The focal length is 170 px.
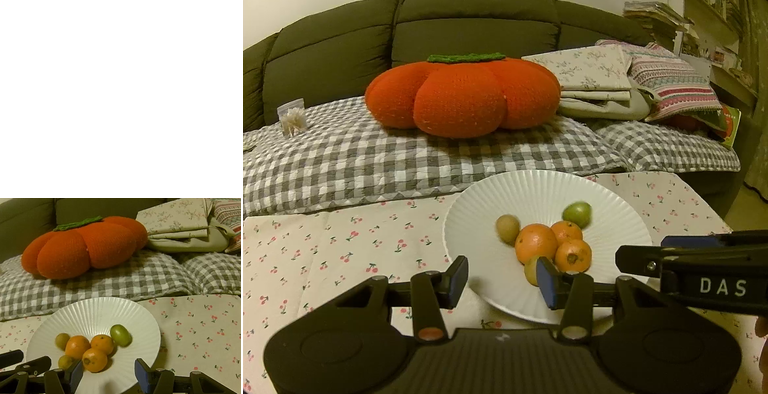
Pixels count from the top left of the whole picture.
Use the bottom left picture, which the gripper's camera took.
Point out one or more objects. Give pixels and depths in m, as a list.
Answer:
- green fruit (120, 334): 0.246 m
- cherry-print cloth (209, 336): 0.253 m
- white ribbed plate (95, 311): 0.309 m
- large orange pumpkin cushion (84, 249): 0.339 m

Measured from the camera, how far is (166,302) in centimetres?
32.0

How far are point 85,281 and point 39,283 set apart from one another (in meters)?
0.123

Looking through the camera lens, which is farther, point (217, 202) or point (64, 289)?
point (217, 202)

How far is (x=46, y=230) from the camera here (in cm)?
78.1

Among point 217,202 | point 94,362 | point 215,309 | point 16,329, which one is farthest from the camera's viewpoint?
point 217,202

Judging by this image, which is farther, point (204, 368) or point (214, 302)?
point (214, 302)

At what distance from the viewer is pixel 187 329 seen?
27.6 cm

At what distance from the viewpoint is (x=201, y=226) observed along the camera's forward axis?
0.418m

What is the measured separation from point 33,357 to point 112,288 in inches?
8.44

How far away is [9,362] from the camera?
0.517ft

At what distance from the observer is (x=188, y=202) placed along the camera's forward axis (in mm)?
497

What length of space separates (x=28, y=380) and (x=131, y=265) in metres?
0.363

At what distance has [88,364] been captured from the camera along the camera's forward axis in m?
0.204

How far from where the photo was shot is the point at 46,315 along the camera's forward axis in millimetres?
355

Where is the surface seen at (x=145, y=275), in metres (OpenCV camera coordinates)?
(0.057, -0.047, 0.377)

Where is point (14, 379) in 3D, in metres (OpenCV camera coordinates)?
(-0.057, 0.043, 0.067)

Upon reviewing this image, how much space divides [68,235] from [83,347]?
0.265 meters
